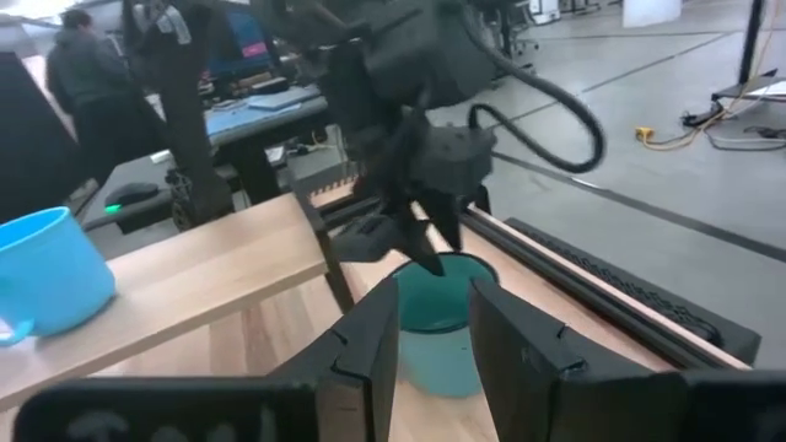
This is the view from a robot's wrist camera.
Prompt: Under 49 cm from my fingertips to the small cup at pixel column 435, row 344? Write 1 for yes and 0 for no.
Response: 1

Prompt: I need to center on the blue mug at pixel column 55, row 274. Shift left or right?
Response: I'd say left.

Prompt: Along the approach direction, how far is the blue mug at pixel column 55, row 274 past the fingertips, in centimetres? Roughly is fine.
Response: Approximately 19 cm.

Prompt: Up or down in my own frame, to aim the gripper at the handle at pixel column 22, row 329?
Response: In the gripper's own frame, the vertical direction toward the handle at pixel column 22, row 329 is down.

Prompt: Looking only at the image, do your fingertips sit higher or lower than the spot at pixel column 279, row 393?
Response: In the image, the fingertips appear higher than the spot at pixel column 279, row 393.

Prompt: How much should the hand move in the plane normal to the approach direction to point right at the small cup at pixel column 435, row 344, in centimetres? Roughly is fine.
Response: It's 2 cm to the right and 15 cm down in the gripper's frame.

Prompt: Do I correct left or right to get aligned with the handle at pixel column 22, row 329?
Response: Left, as far as I can tell.

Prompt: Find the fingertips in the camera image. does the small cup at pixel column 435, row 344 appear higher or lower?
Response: In the camera image, the small cup at pixel column 435, row 344 appears lower than the fingertips.

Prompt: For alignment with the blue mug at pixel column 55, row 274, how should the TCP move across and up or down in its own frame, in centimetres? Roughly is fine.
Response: To center the blue mug at pixel column 55, row 274 on the tool axis, the gripper moves 29 cm to the left and 10 cm down.

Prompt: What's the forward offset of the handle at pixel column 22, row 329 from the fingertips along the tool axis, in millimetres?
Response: Roughly 171 mm.

